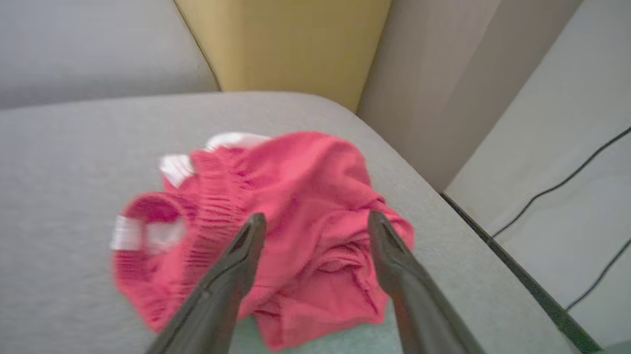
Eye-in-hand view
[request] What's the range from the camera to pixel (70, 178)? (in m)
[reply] 0.206 metres
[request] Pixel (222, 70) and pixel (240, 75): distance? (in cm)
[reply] 6.9 centimetres
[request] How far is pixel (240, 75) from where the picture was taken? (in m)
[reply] 0.488 metres
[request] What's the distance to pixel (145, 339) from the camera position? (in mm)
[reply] 131 millimetres
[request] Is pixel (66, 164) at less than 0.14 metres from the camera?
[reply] no
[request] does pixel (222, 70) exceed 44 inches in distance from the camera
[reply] no
